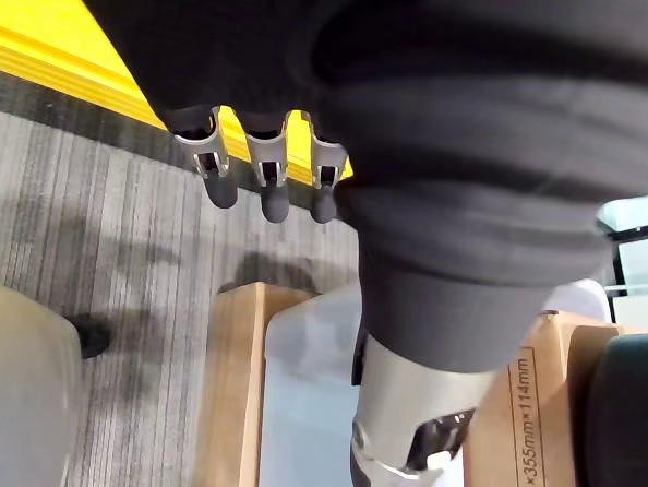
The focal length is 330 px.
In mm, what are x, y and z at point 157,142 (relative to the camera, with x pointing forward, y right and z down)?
(609, -291, -176)

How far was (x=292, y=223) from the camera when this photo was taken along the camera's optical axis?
2.385ft

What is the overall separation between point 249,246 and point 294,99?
600mm

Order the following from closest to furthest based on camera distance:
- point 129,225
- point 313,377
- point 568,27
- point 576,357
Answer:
point 568,27
point 576,357
point 313,377
point 129,225

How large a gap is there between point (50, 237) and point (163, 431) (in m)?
0.335

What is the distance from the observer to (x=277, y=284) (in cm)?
67.3

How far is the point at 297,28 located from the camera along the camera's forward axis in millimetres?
57

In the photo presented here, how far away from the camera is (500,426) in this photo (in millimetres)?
206

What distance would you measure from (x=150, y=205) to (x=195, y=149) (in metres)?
0.502

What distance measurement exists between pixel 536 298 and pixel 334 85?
0.053m

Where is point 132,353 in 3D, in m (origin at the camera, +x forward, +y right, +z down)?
(0.522, -0.296, 0.171)

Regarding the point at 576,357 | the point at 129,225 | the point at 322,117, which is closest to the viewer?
the point at 322,117

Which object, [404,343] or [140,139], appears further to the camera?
[140,139]

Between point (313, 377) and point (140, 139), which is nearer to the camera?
point (313, 377)

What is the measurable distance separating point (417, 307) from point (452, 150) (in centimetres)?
3.0

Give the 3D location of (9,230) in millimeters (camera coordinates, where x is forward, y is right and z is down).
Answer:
(478, -433, -16)

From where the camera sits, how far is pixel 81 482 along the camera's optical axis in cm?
45.6

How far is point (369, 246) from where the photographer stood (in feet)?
0.215

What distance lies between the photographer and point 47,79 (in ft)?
1.332

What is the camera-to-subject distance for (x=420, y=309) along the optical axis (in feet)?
0.209

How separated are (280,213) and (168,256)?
1.487ft

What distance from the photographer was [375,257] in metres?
0.066

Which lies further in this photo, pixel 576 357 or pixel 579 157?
pixel 576 357
